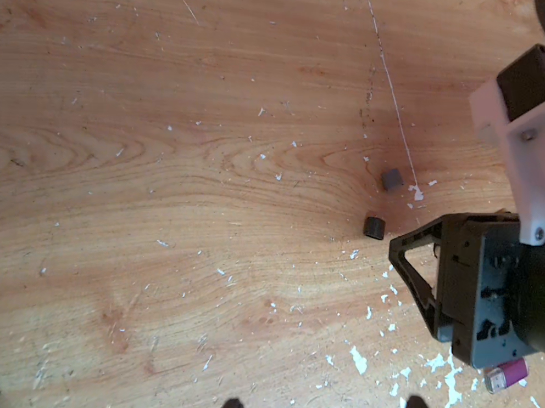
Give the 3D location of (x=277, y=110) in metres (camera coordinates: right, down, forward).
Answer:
(0.005, -0.066, 0.281)

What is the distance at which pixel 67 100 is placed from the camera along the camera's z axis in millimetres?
239

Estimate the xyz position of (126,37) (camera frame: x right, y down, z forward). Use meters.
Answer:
(-0.092, -0.101, 0.255)

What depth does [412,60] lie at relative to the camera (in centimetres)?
33.3

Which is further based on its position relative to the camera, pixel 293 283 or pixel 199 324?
pixel 293 283

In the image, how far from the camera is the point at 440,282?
195 mm

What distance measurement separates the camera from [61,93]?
0.238 metres

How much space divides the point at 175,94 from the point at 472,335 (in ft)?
0.743

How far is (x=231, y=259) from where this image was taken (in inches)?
9.95

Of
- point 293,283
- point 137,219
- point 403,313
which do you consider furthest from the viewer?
point 403,313

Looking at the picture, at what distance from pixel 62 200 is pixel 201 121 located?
9.3 centimetres

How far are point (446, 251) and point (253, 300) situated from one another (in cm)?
12.9

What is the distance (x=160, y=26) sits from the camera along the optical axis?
263 millimetres

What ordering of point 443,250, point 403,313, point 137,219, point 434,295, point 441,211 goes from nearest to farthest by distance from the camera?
point 443,250 → point 434,295 → point 137,219 → point 403,313 → point 441,211

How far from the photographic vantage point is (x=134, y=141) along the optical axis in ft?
0.809

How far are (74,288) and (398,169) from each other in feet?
0.806

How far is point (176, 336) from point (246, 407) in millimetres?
63

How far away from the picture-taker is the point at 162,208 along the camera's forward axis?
0.804 feet

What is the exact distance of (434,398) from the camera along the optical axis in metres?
0.284

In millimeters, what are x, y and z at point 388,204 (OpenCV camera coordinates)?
(99, 0, 300)

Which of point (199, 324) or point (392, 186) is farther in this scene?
point (392, 186)

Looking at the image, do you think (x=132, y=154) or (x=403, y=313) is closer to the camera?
(x=132, y=154)

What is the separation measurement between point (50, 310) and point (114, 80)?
132 millimetres
